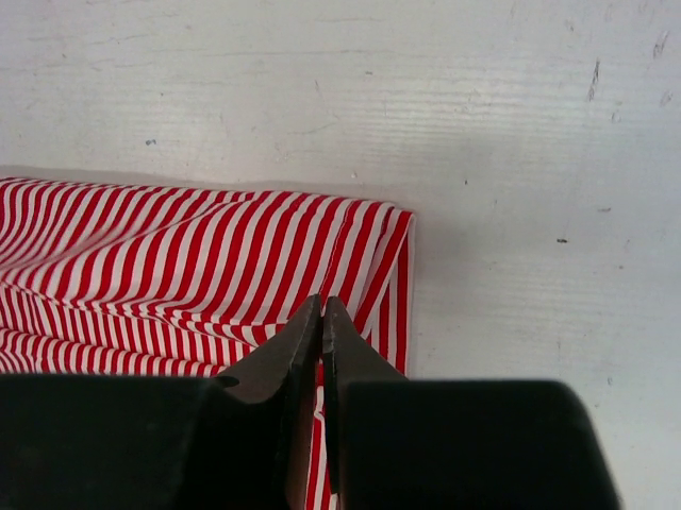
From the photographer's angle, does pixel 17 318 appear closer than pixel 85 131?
No

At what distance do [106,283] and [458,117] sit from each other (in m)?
0.217

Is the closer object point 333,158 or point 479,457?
point 479,457

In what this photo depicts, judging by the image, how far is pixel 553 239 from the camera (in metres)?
0.191

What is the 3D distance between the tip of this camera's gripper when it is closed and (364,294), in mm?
53

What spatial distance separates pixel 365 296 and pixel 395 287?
0.019 m

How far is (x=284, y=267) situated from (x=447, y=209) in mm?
87

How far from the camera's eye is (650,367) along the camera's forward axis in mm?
193

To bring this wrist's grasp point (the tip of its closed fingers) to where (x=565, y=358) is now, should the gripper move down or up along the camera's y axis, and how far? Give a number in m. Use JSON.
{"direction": "down", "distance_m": 0.031}

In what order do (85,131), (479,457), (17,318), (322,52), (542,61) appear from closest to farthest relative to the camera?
(479,457)
(542,61)
(322,52)
(85,131)
(17,318)

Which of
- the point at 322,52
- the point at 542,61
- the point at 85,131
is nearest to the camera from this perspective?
the point at 542,61

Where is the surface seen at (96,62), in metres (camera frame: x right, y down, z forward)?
(-0.138, -0.113, 0.232)

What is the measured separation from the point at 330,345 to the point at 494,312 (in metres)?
0.134

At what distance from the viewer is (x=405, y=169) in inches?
7.94

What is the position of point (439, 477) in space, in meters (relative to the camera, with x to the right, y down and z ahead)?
(0.007, 0.015, 0.029)

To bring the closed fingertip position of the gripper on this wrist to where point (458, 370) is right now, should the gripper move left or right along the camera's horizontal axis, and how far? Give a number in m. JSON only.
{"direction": "right", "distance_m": 0.068}

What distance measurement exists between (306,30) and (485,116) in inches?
3.70

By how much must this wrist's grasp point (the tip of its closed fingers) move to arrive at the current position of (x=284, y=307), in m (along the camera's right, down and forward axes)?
(-0.023, 0.008, 0.069)

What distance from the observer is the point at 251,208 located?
0.220 m

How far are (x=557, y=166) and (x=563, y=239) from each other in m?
0.034

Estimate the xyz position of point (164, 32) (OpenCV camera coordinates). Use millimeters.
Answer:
(-93, -121, 218)

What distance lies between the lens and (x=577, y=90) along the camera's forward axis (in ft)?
0.574

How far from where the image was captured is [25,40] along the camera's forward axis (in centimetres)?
24.1

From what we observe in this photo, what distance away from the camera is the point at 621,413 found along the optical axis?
0.662ft

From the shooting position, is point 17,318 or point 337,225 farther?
point 17,318

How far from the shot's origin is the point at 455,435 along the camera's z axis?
0.100 ft

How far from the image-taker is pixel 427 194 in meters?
0.202
